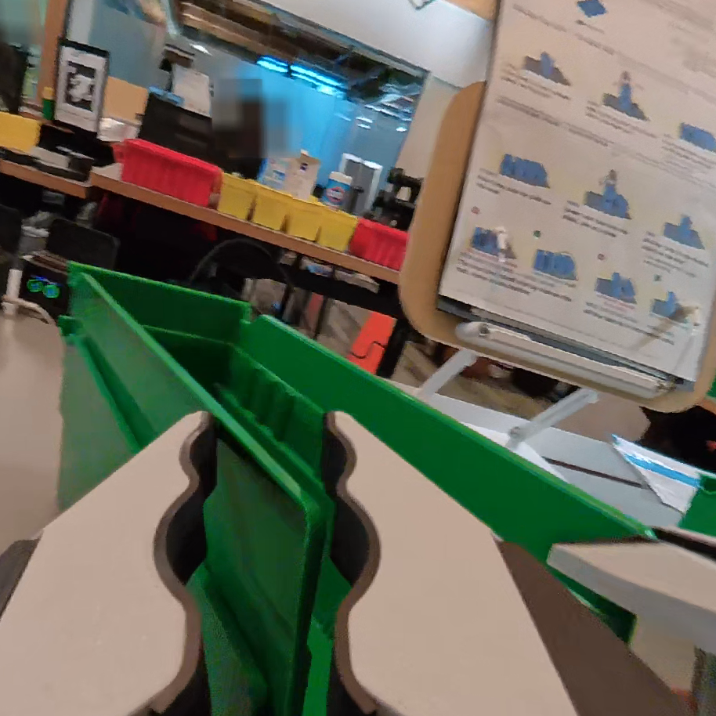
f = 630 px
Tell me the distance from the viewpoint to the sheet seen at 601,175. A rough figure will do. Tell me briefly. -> Around 66 cm.
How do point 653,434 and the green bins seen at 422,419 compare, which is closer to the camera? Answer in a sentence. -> It's the green bins seen at 422,419.
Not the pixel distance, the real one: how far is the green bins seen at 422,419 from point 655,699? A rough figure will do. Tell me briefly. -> roughly 17 cm
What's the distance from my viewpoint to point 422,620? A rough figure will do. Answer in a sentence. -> It's about 8 cm away.
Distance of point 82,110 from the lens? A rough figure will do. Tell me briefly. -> Maybe 264 cm.
